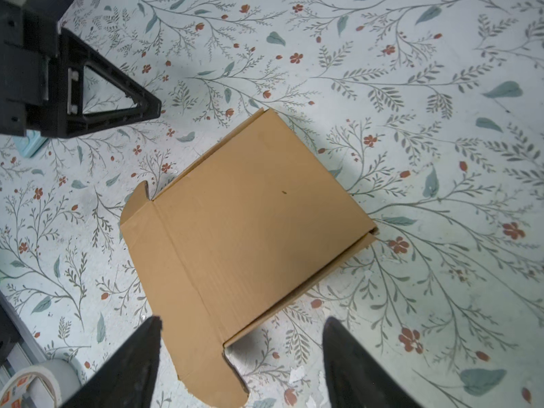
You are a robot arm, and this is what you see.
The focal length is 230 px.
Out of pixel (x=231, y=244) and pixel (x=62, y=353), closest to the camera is pixel (x=231, y=244).
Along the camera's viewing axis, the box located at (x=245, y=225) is 208mm out.
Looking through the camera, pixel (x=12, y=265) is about 290mm away.
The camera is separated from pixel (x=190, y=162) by 292mm.
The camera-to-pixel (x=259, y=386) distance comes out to 221mm.
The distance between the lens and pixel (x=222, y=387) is 180mm.
